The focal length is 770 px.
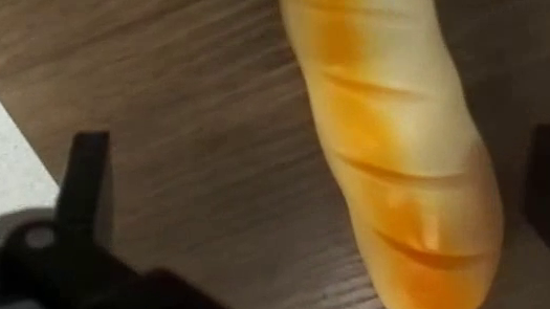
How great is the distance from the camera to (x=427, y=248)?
0.15 meters

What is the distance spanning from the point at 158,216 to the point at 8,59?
0.06 m

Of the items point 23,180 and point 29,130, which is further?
point 23,180

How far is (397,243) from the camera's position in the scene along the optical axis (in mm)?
154

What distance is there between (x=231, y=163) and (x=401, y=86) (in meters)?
0.07

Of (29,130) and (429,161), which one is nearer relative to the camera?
(429,161)

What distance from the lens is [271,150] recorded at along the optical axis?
0.632ft

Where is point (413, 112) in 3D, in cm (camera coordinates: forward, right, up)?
(14.1, 2.4, 0.8)

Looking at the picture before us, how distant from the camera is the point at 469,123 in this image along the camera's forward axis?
151mm

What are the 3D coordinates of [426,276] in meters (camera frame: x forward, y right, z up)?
(0.156, 0.029, -0.023)

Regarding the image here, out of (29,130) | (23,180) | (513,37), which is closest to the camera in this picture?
(513,37)

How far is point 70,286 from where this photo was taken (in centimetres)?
10.1

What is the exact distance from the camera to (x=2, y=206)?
3.567 feet

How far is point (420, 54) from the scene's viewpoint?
0.14 meters

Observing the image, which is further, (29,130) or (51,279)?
(29,130)

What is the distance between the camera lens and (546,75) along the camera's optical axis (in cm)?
17.7

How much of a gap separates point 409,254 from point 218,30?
0.07 metres

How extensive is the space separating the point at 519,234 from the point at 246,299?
0.237ft

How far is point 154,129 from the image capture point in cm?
19.3

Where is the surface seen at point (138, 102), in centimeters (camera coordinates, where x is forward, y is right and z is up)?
(19.0, -3.4, 1.3)

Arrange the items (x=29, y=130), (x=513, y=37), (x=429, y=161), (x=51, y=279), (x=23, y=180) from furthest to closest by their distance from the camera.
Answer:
(x=23, y=180), (x=29, y=130), (x=513, y=37), (x=429, y=161), (x=51, y=279)

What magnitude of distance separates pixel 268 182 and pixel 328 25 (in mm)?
66

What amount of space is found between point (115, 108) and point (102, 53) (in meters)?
0.01
